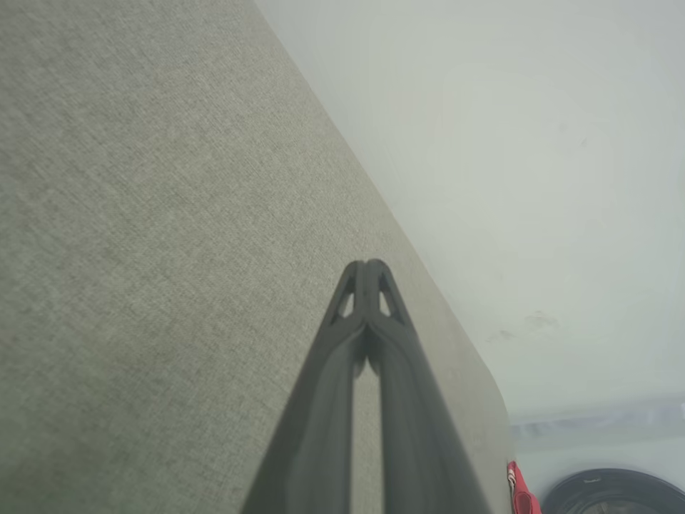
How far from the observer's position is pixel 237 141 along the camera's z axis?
0.239m

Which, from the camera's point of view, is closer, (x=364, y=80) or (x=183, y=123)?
(x=183, y=123)

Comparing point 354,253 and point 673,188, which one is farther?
point 673,188

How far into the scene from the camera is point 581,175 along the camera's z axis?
575mm

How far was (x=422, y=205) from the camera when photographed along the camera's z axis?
68.4cm

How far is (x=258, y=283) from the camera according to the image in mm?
213

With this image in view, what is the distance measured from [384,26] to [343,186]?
12.71 inches

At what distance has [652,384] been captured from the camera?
83.4 centimetres

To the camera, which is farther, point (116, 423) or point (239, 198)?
point (239, 198)

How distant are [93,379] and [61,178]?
0.262 ft

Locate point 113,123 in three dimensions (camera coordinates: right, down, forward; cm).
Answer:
(-10.8, -6.3, 17.2)

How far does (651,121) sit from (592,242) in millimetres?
245

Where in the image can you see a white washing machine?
(644, 463)

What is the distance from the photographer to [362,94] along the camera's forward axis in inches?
22.54

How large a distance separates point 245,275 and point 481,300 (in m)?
0.725

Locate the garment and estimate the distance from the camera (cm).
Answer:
(520, 496), 47.3 cm

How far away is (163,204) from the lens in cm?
18.0

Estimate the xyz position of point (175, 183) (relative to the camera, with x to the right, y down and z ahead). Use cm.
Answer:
(-8.6, -3.9, 19.0)

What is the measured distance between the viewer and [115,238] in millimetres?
158
